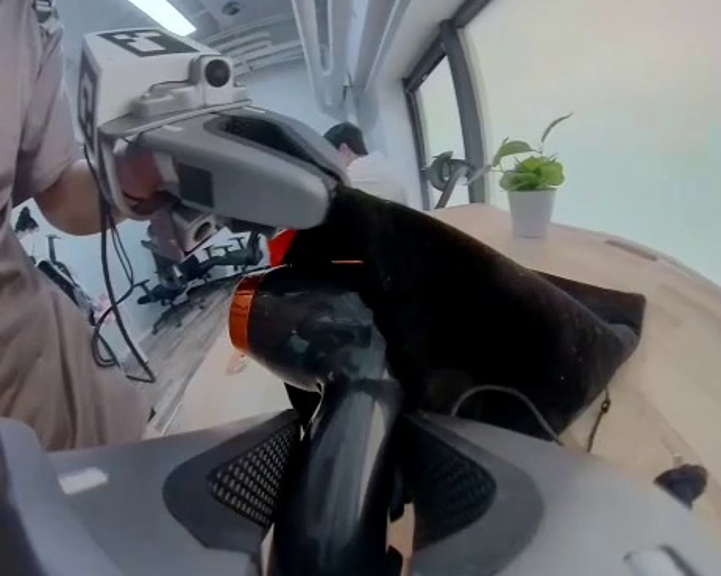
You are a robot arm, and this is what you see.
Operator: What distance separates pixel (411, 86) from the camera in metres? Format: JSON
Robot: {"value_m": 1.64}
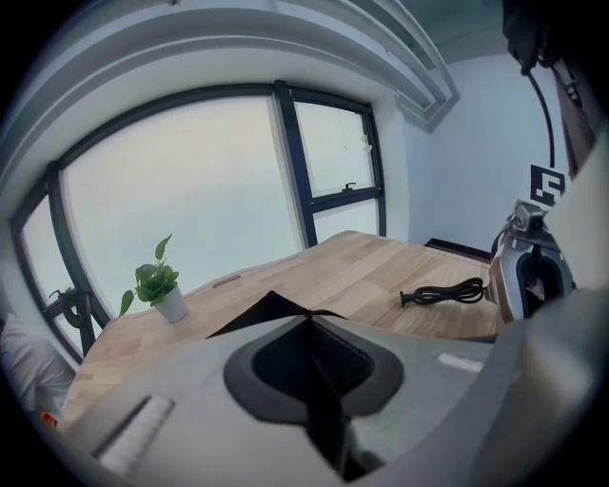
Operator: What distance separates pixel (255, 282) from the camera in metres? Format: JSON
Robot: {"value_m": 0.48}
